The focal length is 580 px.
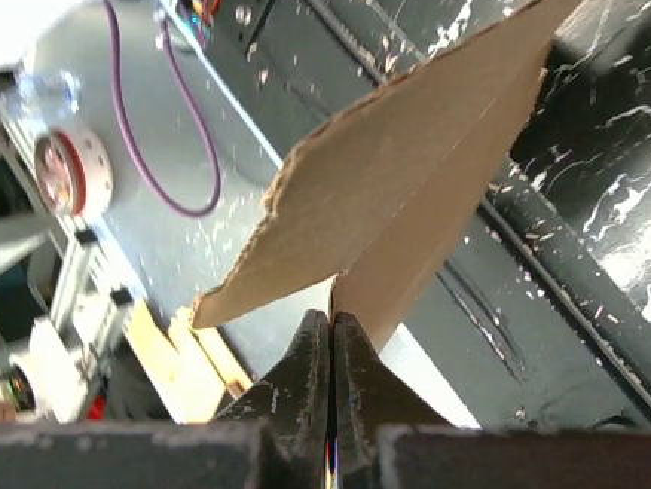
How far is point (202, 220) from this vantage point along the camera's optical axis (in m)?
0.644

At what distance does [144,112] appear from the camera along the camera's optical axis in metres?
0.670

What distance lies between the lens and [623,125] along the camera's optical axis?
330mm

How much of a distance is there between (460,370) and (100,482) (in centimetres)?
44.5

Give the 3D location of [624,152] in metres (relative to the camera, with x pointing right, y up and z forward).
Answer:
(0.175, 0.054, 0.334)

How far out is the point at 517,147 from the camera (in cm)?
37.7

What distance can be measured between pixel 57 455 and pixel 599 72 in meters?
0.364

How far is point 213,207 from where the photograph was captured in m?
0.606

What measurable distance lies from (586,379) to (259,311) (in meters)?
0.338

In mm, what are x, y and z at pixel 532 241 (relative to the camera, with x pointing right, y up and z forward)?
(142, 2, 394)

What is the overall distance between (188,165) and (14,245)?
208.3cm

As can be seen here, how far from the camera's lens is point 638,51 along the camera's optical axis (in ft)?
1.035

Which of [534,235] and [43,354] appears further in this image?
[43,354]

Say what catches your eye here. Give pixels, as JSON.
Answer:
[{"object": "cardboard", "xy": [410, 168]}]

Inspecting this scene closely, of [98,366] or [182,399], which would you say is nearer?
[182,399]

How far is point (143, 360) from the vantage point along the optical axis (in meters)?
0.822

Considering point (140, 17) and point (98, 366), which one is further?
point (98, 366)

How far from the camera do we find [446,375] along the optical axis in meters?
0.462
